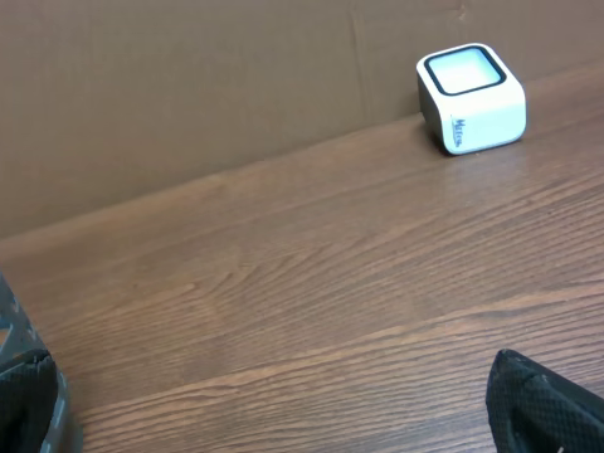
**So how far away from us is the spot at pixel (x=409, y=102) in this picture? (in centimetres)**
Around 61.9 centimetres.

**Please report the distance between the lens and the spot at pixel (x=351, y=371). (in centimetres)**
28.2 centimetres from the camera.

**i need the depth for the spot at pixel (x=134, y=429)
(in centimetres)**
Roughly 27.8 centimetres from the viewpoint.

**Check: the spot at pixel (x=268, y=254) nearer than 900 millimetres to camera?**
Yep

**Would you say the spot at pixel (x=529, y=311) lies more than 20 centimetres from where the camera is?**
Yep

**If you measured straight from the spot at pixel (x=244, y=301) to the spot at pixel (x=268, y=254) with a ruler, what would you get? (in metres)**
Estimated: 0.065 metres.

